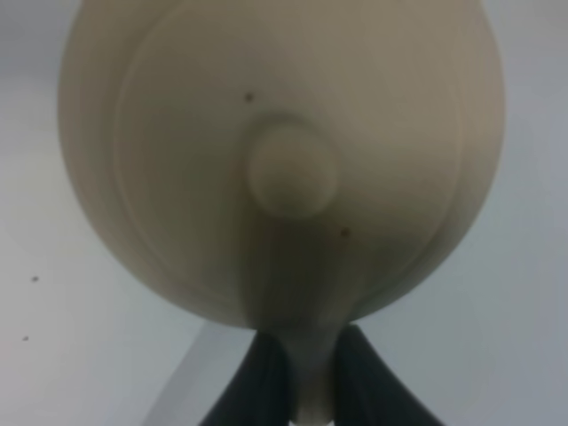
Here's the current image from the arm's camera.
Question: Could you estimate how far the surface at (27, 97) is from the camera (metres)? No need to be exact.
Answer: It's roughly 0.21 metres from the lens.

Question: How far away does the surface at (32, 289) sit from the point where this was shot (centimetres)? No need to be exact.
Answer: About 30 centimetres from the camera.

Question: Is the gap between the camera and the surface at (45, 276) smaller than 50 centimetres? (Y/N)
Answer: Y

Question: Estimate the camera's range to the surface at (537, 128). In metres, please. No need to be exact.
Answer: About 0.31 metres.

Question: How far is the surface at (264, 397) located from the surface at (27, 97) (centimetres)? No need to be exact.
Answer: Straight line: 18 centimetres.

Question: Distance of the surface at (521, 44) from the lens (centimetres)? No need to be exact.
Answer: Around 30 centimetres.

